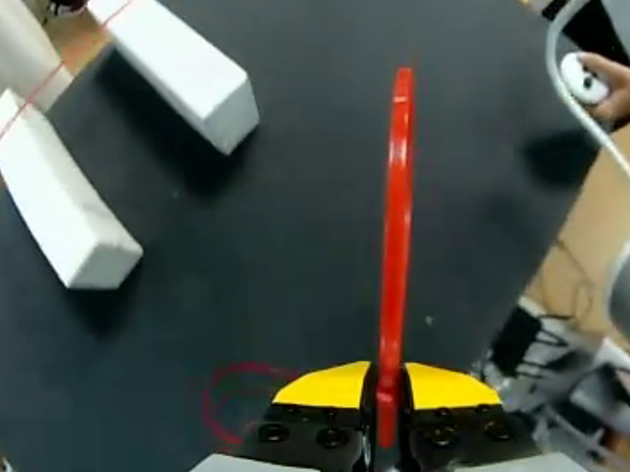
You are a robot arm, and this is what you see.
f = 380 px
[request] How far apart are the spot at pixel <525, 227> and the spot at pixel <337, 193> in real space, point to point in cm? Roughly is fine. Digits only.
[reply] 25
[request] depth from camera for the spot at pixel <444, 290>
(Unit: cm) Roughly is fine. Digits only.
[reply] 42
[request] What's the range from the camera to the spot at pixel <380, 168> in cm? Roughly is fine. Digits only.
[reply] 45
